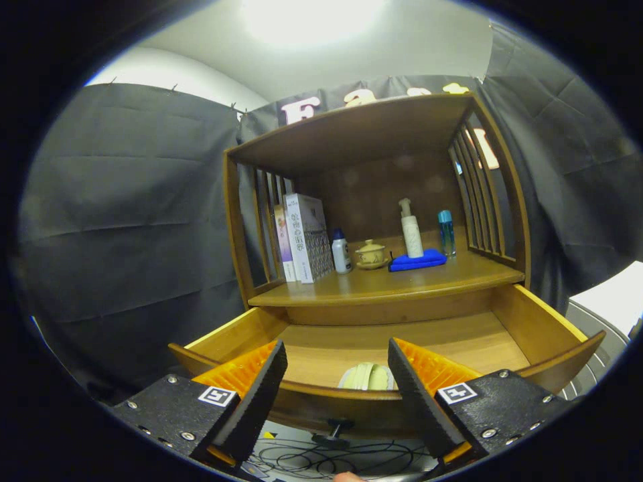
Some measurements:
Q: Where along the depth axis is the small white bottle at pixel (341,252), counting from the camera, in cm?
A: 56.7 centimeters
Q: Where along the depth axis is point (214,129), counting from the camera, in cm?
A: 111.5 centimeters
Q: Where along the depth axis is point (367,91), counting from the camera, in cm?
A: 113.3 centimeters
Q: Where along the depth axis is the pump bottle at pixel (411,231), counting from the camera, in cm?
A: 54.5 centimeters
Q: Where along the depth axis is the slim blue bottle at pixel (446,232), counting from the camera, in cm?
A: 50.3 centimeters
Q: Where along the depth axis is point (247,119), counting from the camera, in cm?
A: 133.0 centimeters
